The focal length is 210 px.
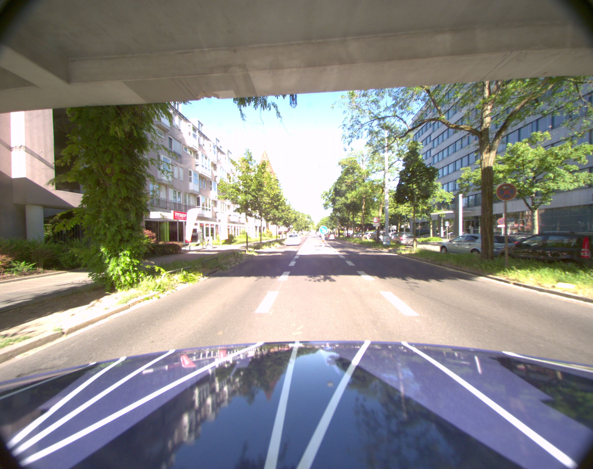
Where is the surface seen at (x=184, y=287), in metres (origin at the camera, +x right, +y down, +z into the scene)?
(-3.63, 1.61, 6.67)

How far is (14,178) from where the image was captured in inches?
356

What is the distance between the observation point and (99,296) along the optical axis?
18.2ft

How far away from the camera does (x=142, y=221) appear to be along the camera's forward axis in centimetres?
533

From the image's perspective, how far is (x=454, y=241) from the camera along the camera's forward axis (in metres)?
13.0

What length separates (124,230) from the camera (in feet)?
17.5

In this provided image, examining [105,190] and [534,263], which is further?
[534,263]

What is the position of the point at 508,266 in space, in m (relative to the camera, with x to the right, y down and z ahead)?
(7.27, 1.02, 7.17)

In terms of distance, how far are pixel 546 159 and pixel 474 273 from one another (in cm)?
1494

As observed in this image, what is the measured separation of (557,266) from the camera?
6.44 meters

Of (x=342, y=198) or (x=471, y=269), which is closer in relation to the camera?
(x=471, y=269)

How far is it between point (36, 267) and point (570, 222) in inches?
1671

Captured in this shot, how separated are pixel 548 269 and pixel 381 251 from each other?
1112cm

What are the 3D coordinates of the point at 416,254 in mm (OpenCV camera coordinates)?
(7275, 1111, 12761)

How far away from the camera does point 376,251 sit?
1772 centimetres

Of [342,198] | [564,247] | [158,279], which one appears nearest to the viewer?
[158,279]

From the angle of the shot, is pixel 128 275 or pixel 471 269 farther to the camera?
pixel 471 269

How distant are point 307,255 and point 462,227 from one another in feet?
112

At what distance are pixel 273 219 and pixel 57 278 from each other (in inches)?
863

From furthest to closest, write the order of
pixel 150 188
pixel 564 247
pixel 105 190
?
pixel 564 247 → pixel 150 188 → pixel 105 190

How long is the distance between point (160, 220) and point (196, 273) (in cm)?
264

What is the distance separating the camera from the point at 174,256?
13.8 meters

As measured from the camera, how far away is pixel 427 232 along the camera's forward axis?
170ft
